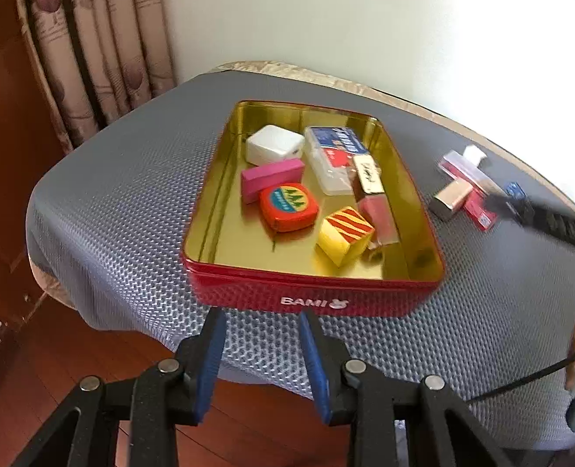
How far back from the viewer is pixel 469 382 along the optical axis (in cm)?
15.5

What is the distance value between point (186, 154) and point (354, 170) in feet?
0.65

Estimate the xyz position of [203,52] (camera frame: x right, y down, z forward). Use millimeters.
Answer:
(-227, -528, 612)

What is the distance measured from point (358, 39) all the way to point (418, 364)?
1.951 ft

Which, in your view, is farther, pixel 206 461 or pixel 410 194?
pixel 206 461

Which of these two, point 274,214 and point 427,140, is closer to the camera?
point 274,214

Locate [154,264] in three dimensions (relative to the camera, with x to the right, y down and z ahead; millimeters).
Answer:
(-110, 25, 201)

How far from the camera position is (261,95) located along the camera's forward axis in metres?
0.43

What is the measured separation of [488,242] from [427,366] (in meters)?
0.18

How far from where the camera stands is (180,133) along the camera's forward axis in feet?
1.08

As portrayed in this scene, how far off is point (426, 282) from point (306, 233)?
11.2cm

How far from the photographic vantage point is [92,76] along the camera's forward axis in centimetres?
46.7

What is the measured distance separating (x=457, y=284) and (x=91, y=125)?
32.96 inches

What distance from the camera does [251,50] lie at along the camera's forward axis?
566 mm

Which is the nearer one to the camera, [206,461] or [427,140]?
[427,140]

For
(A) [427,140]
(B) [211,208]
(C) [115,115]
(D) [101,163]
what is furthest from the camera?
(C) [115,115]

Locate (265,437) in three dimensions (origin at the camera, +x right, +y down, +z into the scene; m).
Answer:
(-0.042, 0.522, 0.536)

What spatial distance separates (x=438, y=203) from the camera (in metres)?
0.26

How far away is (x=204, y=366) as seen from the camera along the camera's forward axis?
0.07 meters

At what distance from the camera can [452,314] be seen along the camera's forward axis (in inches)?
7.63

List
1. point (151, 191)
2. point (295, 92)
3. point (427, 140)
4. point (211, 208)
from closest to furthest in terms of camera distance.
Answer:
point (211, 208)
point (151, 191)
point (427, 140)
point (295, 92)

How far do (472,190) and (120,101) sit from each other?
85.0cm

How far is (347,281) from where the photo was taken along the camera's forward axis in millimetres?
148
